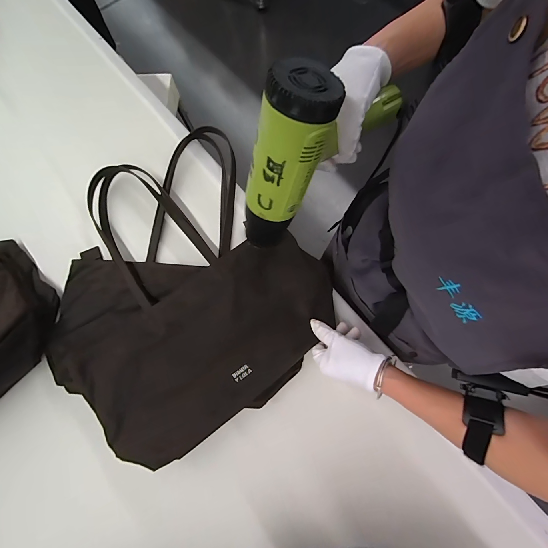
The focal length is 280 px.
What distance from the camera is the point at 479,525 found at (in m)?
0.388

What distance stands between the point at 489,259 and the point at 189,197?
489 millimetres

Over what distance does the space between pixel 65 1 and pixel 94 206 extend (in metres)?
0.559

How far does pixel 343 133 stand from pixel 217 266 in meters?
0.281

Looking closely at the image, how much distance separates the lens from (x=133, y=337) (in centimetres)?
45.0

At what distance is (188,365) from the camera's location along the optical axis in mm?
436

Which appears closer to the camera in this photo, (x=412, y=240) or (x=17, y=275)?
(x=412, y=240)

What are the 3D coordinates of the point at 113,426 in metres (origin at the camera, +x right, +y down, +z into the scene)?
(-0.230, 0.219, 0.406)

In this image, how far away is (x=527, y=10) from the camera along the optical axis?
6.60 inches

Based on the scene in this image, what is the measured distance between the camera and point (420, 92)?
35.4 cm

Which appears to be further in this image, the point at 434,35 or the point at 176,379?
the point at 176,379

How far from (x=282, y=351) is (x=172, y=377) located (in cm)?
17.0

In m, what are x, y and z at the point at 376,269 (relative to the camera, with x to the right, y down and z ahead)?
(0.141, -0.007, 0.388)

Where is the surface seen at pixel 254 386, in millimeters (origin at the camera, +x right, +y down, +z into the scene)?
(-29, 163, 412)

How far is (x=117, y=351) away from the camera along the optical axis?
0.442m

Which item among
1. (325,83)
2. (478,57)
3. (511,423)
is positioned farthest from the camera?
(511,423)

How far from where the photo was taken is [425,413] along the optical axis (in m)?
0.327

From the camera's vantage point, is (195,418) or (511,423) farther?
(195,418)

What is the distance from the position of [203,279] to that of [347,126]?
0.308 meters

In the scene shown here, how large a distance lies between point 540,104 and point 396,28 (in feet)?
0.669

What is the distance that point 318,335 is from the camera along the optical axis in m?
0.429

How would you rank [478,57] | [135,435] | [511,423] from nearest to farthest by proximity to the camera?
[478,57] → [511,423] → [135,435]

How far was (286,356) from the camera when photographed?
16.77 inches
